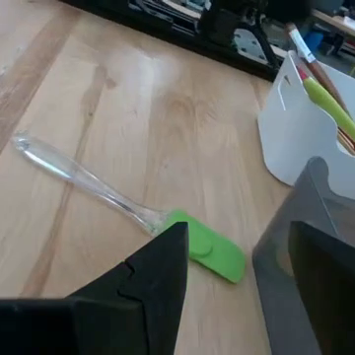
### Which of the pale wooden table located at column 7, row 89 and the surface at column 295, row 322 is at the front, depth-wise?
surface at column 295, row 322

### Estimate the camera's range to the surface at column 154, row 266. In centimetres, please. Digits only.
7.3

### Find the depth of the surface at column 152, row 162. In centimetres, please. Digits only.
25.7

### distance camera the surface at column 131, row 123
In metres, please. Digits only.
0.283

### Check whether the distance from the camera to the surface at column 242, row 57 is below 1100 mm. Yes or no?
yes

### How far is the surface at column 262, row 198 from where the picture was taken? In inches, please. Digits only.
10.8

